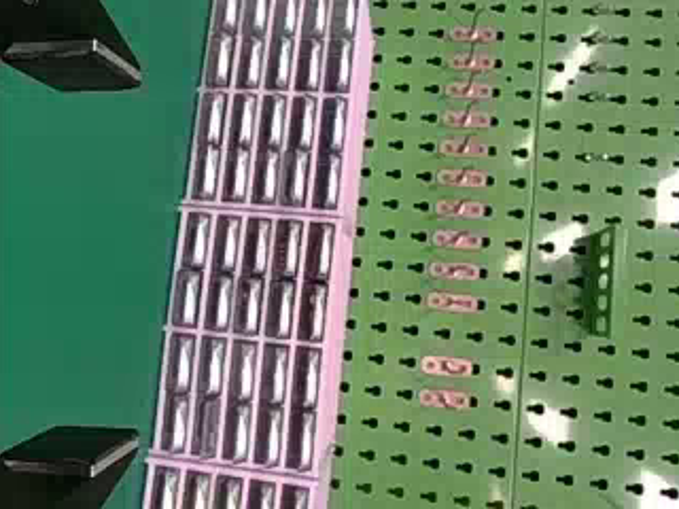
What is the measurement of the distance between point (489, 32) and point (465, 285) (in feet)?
1.388

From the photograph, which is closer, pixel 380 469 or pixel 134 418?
pixel 134 418

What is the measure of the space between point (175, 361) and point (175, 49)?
396 millimetres

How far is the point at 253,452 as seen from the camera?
0.577 m

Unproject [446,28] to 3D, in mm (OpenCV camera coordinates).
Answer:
(181, -380, 761)

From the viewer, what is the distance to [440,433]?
0.700 meters

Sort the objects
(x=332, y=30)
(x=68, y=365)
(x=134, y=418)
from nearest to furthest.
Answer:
(x=68, y=365) < (x=134, y=418) < (x=332, y=30)

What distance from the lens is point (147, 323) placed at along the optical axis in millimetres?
578

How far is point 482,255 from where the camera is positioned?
71.1 cm

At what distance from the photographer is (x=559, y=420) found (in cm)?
66.4

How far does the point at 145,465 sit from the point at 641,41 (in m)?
0.967

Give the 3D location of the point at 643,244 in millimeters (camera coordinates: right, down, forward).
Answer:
(469, -15, 677)

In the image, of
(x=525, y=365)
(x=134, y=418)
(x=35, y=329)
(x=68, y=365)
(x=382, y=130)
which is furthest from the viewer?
(x=382, y=130)

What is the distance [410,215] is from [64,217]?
477 mm

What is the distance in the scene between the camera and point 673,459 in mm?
638

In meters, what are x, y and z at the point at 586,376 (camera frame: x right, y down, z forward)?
(0.374, 0.185, 0.668)

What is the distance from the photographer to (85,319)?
469 millimetres

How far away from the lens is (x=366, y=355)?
0.721 meters

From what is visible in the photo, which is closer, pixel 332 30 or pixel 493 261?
pixel 332 30

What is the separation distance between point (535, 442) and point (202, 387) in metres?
0.492

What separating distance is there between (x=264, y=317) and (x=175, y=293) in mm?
124

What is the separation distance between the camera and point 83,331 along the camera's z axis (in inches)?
18.44

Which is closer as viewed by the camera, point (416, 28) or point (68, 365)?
point (68, 365)
